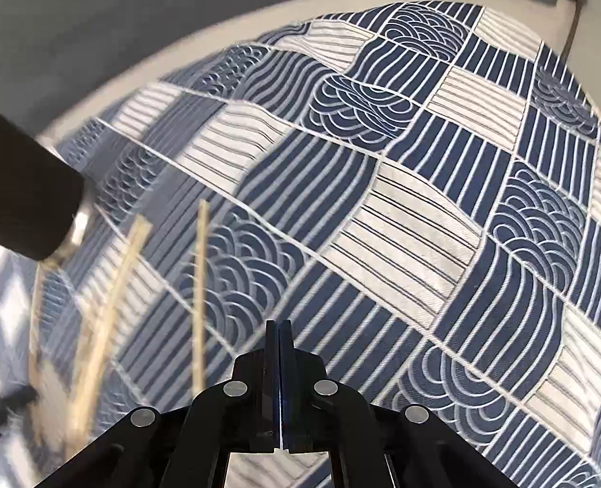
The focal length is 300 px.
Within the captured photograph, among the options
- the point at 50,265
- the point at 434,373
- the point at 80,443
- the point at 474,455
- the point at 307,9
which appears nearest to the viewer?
the point at 474,455

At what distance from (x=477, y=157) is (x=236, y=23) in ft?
1.07

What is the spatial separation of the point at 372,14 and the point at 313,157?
7.87 inches

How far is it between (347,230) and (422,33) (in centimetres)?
22.7

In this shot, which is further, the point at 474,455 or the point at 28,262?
the point at 28,262

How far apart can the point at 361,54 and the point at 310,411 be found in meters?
0.27

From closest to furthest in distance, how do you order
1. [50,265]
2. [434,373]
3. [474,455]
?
1. [474,455]
2. [434,373]
3. [50,265]

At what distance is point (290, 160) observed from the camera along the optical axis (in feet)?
0.66

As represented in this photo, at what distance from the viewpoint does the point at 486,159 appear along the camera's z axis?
0.17 meters

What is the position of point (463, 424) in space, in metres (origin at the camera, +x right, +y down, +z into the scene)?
(0.093, 0.096, 0.121)

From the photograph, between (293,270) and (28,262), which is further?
(28,262)

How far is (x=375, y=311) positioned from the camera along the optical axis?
15.5 centimetres

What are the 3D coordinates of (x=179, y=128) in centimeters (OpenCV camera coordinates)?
(-11.1, -11.0, 24.6)

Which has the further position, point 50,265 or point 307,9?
point 307,9

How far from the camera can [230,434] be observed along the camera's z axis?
63mm

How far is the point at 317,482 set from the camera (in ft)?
0.41

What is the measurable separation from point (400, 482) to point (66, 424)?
0.929 feet

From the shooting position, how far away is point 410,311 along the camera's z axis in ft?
0.49

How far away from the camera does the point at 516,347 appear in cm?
12.8

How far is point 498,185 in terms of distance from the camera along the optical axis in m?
0.16

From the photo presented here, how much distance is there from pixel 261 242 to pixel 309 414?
0.412ft

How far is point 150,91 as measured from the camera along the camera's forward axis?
29.0 centimetres

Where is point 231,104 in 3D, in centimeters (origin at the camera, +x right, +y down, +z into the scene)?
(-5.9, -12.6, 23.8)
